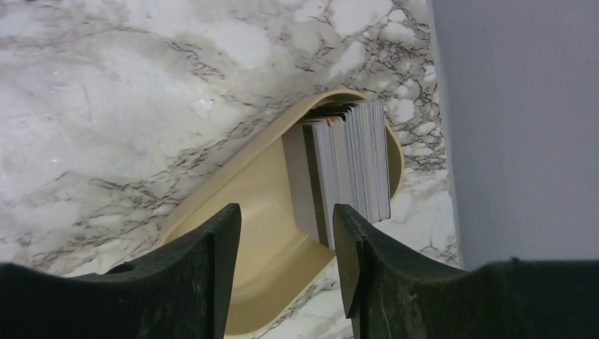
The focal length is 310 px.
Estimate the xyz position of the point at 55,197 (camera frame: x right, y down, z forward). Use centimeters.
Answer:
(-15.5, 1.6, 19.1)

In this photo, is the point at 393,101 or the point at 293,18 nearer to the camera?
the point at 293,18

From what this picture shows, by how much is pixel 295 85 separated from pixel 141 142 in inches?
4.64

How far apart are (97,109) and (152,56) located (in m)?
0.05

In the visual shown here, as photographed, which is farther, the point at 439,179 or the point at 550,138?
the point at 439,179

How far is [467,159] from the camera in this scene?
0.34m

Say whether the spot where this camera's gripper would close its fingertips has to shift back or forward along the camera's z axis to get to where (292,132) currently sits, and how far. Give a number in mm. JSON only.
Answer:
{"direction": "forward", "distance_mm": 69}

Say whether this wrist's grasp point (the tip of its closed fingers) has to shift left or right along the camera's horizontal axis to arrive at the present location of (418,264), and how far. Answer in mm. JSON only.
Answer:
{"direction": "right", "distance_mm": 35}

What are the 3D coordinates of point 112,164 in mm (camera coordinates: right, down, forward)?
(-124, -4, 200)

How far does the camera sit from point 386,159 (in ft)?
0.69

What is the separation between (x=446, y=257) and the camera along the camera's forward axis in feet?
1.11

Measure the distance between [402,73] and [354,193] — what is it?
134 millimetres

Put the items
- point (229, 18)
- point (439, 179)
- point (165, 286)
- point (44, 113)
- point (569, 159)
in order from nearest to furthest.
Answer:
point (165, 286)
point (44, 113)
point (229, 18)
point (569, 159)
point (439, 179)

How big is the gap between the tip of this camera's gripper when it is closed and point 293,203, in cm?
10.0

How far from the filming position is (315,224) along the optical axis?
0.731 ft

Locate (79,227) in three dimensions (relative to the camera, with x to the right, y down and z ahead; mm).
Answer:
(-146, 37, 198)

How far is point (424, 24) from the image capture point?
0.28 m

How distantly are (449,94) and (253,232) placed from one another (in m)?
0.24

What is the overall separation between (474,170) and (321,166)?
8.90 inches

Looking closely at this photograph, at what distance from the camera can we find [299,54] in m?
0.23

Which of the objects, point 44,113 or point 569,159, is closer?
point 44,113

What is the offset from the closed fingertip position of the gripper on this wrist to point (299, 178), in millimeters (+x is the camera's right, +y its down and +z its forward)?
(5, -13, 79)

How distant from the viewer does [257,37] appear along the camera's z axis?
22.1cm

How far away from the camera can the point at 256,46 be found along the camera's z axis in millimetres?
222

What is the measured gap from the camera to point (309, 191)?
218mm

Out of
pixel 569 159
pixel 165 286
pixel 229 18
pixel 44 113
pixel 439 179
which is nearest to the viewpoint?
pixel 165 286

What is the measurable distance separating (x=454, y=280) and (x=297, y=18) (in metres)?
0.23
